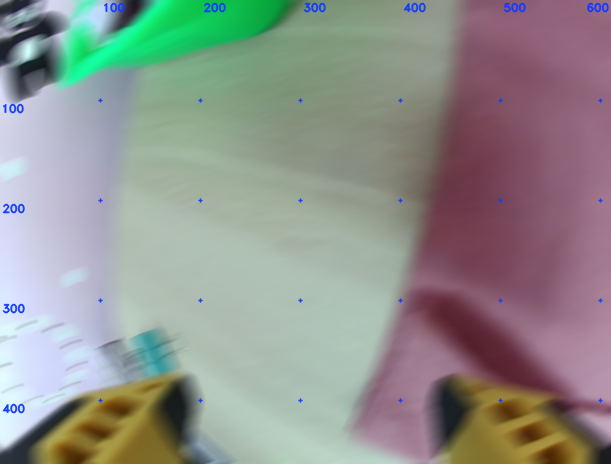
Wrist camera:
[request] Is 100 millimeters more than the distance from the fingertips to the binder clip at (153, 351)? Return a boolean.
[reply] False
